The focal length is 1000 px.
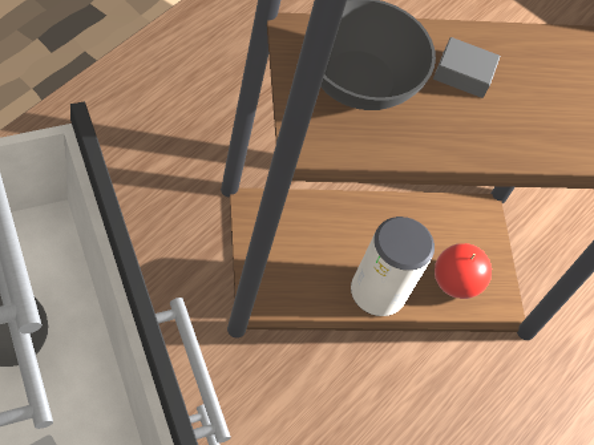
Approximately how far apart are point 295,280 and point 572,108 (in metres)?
0.375

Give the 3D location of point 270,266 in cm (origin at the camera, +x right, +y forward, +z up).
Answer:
(-3.1, 118.0, -5.2)

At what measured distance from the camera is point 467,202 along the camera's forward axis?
1275 mm

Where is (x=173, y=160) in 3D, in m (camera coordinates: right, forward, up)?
(-0.154, 1.241, 0.078)

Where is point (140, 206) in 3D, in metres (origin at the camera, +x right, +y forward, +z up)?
(-0.189, 1.198, 0.019)

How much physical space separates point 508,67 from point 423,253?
21.7 cm

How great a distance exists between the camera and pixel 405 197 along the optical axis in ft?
4.146

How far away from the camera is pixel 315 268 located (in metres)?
1.189

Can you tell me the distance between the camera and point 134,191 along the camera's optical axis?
120.8cm

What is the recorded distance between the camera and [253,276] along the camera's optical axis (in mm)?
1006

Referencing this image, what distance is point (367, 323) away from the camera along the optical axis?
1.163m

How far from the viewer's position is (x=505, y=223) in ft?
4.162

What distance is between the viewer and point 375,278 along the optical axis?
110.6 cm

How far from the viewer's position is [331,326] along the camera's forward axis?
1153mm
